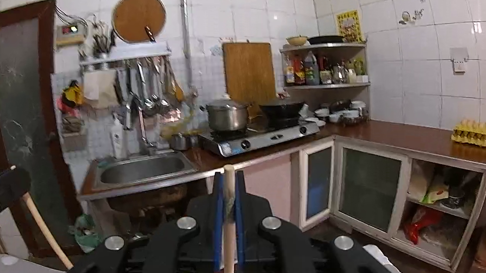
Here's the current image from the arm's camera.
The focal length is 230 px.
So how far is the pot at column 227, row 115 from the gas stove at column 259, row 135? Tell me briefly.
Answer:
Roughly 21 centimetres in a straight line.
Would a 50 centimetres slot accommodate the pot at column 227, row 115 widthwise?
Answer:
yes
